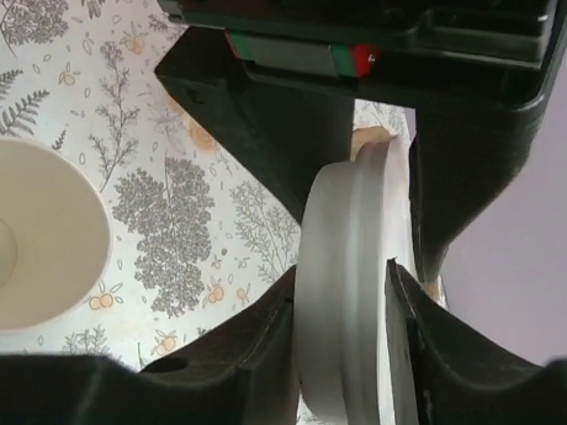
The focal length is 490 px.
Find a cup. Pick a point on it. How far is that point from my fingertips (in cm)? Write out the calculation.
Where the fingertips would meet: pixel (346, 274), depth ≈ 14.9 cm
Cup: pixel (33, 230), depth ≈ 30.0 cm
Forward = object depth − fingertip depth = 30.0 − 14.9 = 15.1 cm
Right of the fingertips ≈ -19.6 cm
Down from the fingertips ≈ -0.8 cm
Total distance = √(forward² + right² + down²) = √(15.1² + (-19.6)² + (-0.8)²) = 24.8 cm
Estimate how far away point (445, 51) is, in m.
0.081
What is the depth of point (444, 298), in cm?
72.8
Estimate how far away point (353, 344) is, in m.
0.120
